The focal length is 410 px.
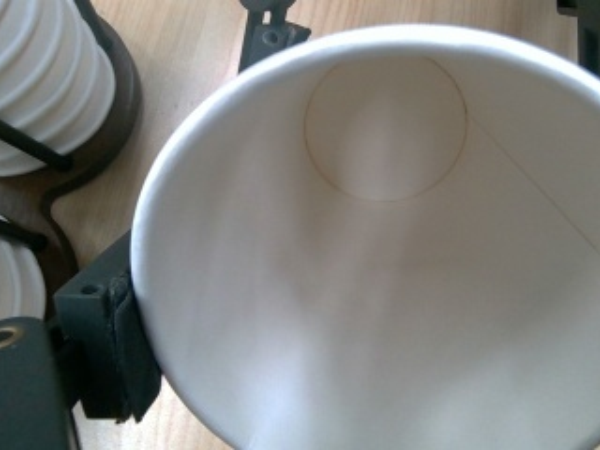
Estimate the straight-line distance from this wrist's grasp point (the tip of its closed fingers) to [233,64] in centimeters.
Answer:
14.7

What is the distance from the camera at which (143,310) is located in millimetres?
67

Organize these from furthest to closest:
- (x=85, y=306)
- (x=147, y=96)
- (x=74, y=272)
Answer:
(x=147, y=96) → (x=74, y=272) → (x=85, y=306)

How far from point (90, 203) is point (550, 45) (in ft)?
0.856

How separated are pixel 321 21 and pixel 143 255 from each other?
20.3 centimetres

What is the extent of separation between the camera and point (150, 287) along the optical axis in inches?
2.62

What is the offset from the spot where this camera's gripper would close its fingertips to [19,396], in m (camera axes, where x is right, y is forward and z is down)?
(-0.049, -0.062, 0.018)

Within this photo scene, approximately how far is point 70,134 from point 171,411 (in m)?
0.129

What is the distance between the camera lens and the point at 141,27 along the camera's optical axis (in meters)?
0.223

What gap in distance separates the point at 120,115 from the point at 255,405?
0.168 meters

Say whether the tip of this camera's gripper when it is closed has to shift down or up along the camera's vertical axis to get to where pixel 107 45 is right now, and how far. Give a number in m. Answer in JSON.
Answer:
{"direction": "up", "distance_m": 0.090}

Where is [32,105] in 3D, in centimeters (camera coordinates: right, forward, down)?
(-10.1, 15.9, -4.5)

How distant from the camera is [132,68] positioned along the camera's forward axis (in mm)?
208

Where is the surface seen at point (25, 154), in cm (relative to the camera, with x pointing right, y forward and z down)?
(-11.4, 17.5, -2.9)

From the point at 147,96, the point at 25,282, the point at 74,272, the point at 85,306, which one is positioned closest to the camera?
the point at 85,306

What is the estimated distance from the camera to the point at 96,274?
0.216ft

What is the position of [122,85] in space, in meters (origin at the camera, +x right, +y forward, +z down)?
(-0.086, 0.203, -0.068)

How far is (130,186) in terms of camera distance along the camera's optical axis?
202 mm

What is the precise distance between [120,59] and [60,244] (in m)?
0.094

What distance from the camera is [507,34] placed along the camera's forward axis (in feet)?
0.739

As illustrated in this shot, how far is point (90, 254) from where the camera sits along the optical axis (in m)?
0.195

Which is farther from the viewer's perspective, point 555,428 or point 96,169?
point 96,169

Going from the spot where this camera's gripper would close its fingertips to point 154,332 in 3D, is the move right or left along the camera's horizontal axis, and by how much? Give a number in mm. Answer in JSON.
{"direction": "left", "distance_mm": 40}

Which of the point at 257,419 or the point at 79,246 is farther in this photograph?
the point at 79,246

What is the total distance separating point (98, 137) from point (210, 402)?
162 millimetres

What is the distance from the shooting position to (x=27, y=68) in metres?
0.148

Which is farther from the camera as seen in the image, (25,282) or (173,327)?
(25,282)
